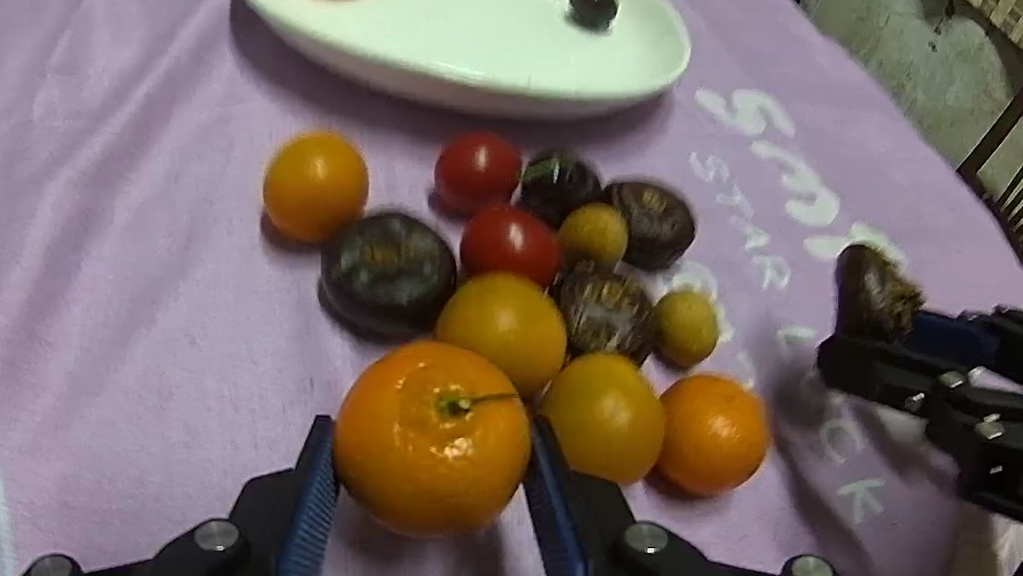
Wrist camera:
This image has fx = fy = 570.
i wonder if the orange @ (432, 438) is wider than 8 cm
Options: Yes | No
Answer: No
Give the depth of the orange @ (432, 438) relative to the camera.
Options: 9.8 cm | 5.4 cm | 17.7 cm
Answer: 9.8 cm
